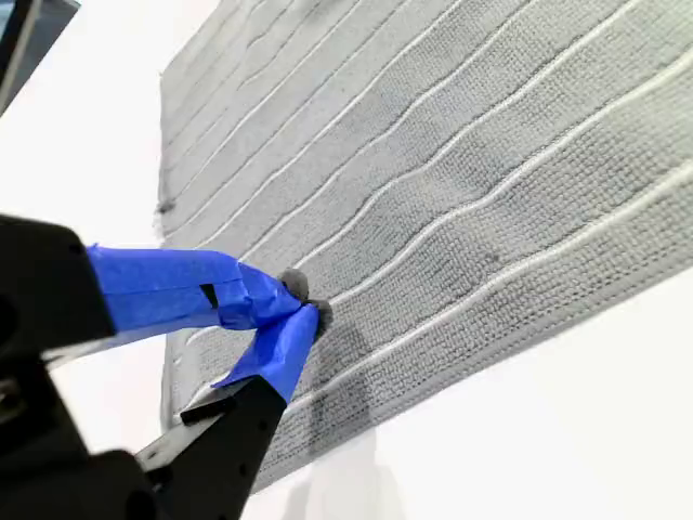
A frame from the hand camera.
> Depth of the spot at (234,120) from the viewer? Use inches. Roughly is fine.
9 in
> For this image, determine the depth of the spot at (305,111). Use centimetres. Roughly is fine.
20 cm
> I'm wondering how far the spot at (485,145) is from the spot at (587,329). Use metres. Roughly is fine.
0.06 m
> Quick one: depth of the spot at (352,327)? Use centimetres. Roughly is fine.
15 cm
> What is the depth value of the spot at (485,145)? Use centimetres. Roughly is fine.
14 cm
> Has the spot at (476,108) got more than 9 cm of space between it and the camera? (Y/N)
Y
